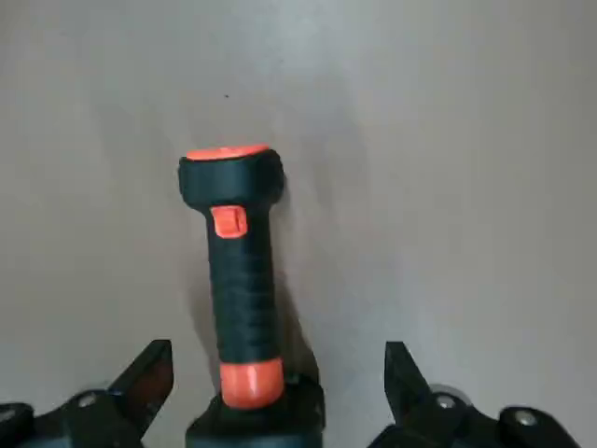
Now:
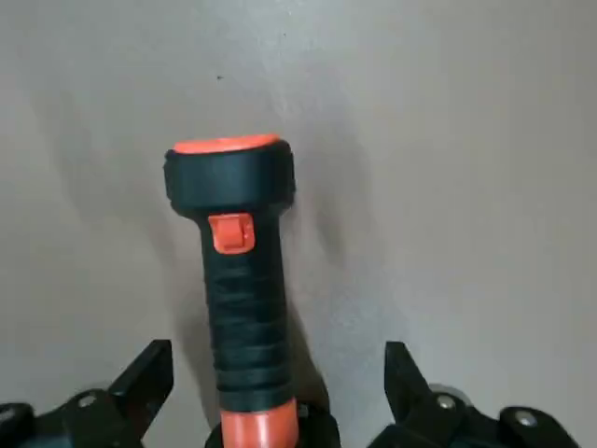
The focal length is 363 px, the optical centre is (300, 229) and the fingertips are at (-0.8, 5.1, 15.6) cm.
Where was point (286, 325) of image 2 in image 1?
[273, 298]
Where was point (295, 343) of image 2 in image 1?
[288, 319]
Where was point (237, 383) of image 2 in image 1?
[232, 342]
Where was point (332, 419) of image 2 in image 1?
[320, 388]
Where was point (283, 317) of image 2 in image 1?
[271, 291]
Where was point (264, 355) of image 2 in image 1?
[253, 320]
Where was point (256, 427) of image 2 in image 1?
[247, 375]
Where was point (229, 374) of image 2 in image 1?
[226, 334]
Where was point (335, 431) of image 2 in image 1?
[320, 398]
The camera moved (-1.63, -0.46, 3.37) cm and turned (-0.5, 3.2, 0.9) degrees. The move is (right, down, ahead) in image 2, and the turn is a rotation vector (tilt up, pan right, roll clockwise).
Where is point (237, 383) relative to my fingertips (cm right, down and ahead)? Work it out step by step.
In image 1: (232, 342)
Lens distortion: small
Corrected for the turn = (232, 342) rotated by (0.5, -3.2, -0.9) degrees = (213, 341)
Shift in y = 341 - 383 = -42 px
Pixels from centre = 341 - 229 = 112 px
Depth = (focal length × move down - pixels from centre × move ahead) / shift = (363 × (-0.46) - 112 × 3.37) / (-42) = (-166.98 - 377.44) / (-42) = -544.42 / (-42) = 13.0 cm
Right of the camera = (x - centre x) × depth / focal length = (237 - 300) × 13.0 / 363 = -2.3 cm
Down from the camera = (y - centre y) × depth / focal length = (383 - 229) × 13.0 / 363 = 5.5 cm
From the fingertips = (right, down, depth) - fingertips = (-2.3, 5.5, 13.0) - (-0.8, 5.1, 15.6) = (-1.5, 0.4, -2.6) cm
If I closed now, would that point be between the fingertips? maybe
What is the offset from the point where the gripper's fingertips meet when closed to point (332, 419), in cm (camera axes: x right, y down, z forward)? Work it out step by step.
In image 1: (320, 388)
Lens distortion: small
Corrected for the turn = (320, 388) rotated by (0.5, -3.2, -0.9) degrees = (302, 384)
Shift in y = 384 - 419 = -35 px
Pixels from centre = 384 - 229 = 155 px
Depth = (focal length × move down - pixels from centre × move ahead) / shift = (363 × (-0.46) - 155 × 3.37) / (-35) = (-166.98 - 522.35) / (-35) = -689.33 / (-35) = 19.7 cm
Right of the camera = (x - centre x) × depth / focal length = (332 - 300) × 19.7 / 363 = 1.7 cm
Down from the camera = (y - centre y) × depth / focal length = (419 - 229) × 19.7 / 363 = 10.3 cm
From the fingertips = (right, down, depth) - fingertips = (1.7, 10.3, 19.7) - (-0.8, 5.1, 15.6) = (2.5, 5.2, 4.1) cm
If I closed now, would that point be between the fingertips? no
